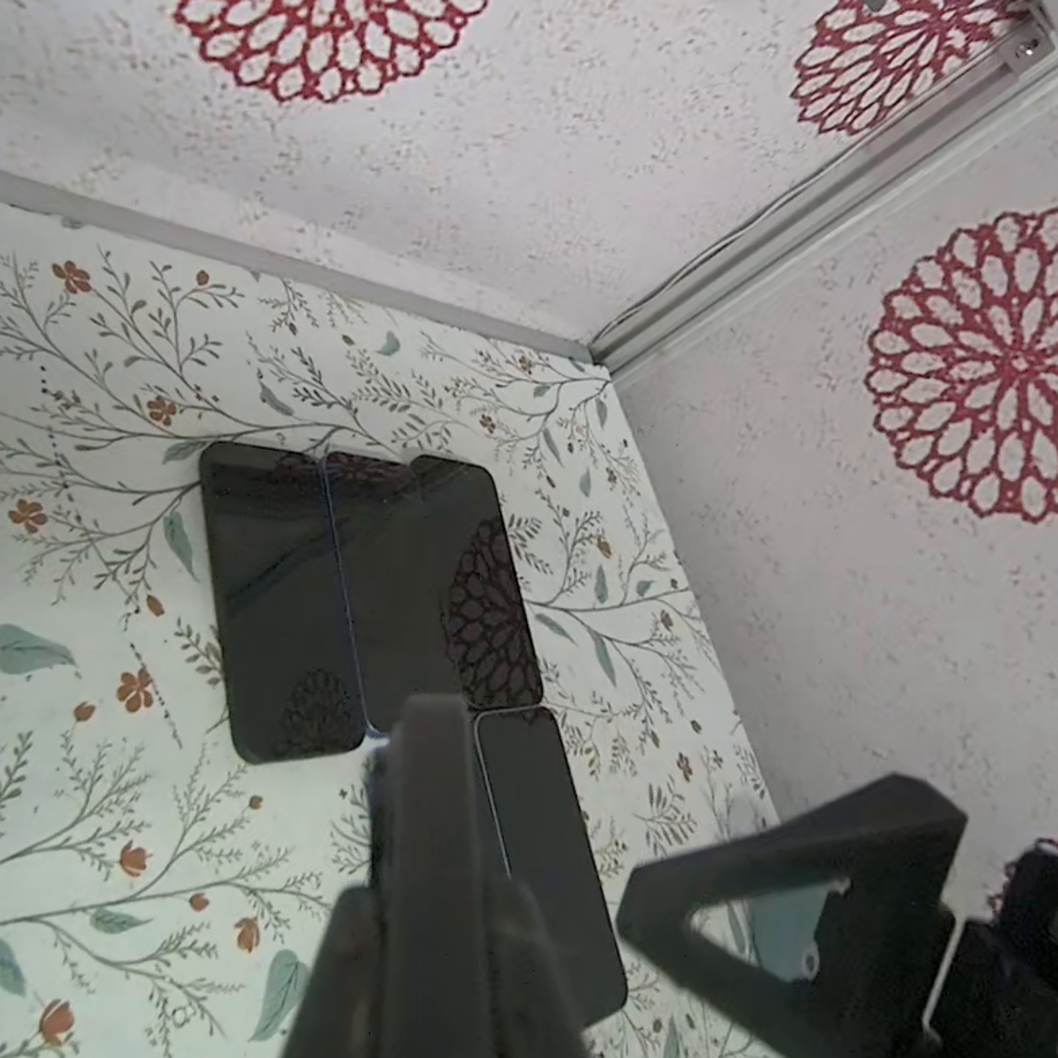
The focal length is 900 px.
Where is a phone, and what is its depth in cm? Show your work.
Position in the image: (287, 646)
Edges: (261, 447), (301, 756)
Size in pixels = sqrt((301 - 261)^2 + (756 - 447)^2) = 312 px
Actual size: about 14.2 cm
Distance from the camera = focal length * actual size / size in pixels = 900 * 14.2 / 312 = 41.0 cm
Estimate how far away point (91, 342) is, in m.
0.427
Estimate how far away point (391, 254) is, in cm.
64.8
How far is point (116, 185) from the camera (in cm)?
52.0
